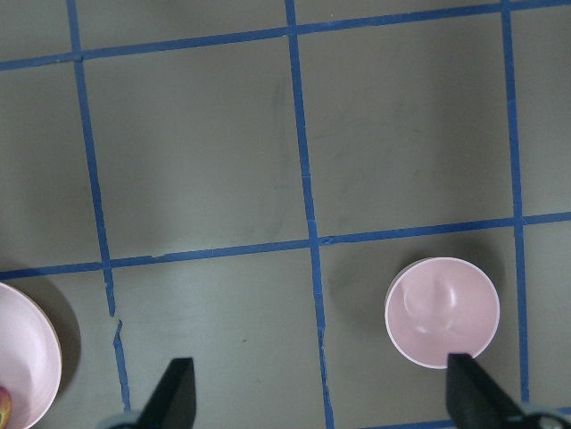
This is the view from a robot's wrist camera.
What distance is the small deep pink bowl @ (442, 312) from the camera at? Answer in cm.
48 cm
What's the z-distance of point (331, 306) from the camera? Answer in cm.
49 cm
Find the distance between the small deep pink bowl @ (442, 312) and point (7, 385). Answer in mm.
526 mm
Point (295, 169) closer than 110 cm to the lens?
yes
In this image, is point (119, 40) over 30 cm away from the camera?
yes
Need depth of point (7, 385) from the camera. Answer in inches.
20 in
